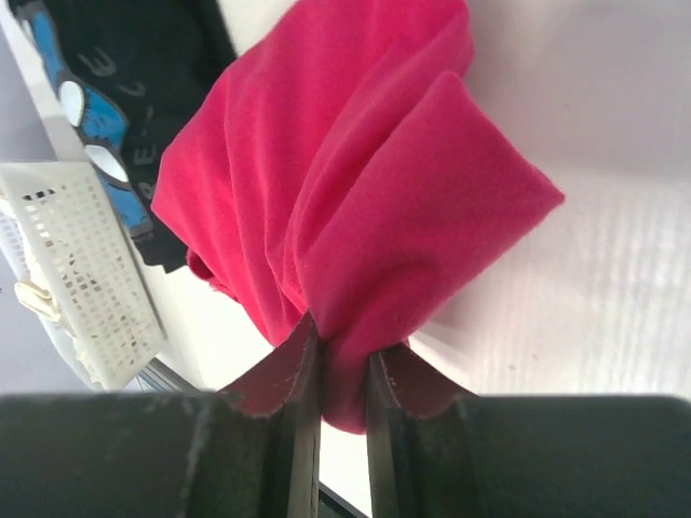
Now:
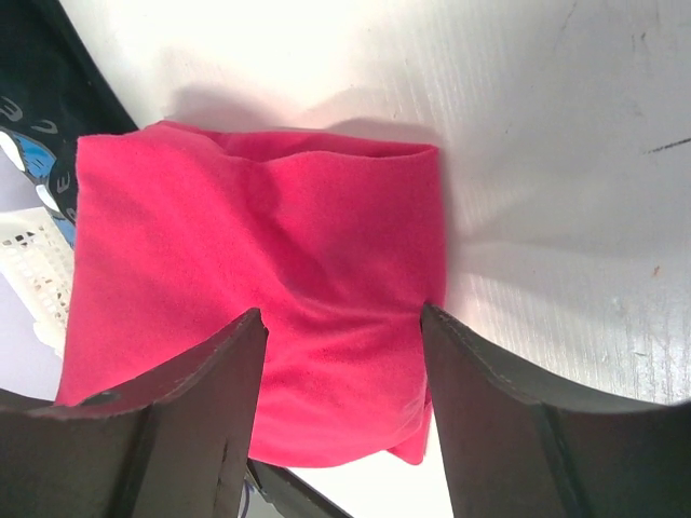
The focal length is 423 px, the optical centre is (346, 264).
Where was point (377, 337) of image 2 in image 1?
hidden
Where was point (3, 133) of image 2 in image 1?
[75, 84]
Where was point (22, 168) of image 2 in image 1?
[74, 123]
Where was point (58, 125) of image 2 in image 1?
[150, 89]
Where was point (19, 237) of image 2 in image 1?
[41, 194]
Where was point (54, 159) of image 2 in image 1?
[126, 123]
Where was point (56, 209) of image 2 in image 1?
[121, 179]
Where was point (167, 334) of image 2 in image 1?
hidden
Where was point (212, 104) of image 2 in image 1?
hidden
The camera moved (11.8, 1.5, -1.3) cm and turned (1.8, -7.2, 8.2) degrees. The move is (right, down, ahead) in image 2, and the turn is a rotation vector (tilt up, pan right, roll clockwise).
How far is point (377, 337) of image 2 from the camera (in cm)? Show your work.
Match in image 1: hidden, so can't triangulate
Depth ~ 16.4 cm
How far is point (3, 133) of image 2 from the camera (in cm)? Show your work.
Match in image 1: (75, 84)
Lens distortion: small
Corrected for the turn = (75, 84) rotated by (-1.8, 7.2, -8.2) degrees = (128, 145)
Parallax in x = 128 - 3 = 125 px
Pixels from centre = 128 - 346 = -218 px
Depth = (focal length * move right - pixels from centre * move ahead) / parallax = (423 * 11.8 - (-218) * (-1.3)) / 125 = (4991.4 - 283.4) / 125 = 4708 / 125 = 37.7 cm
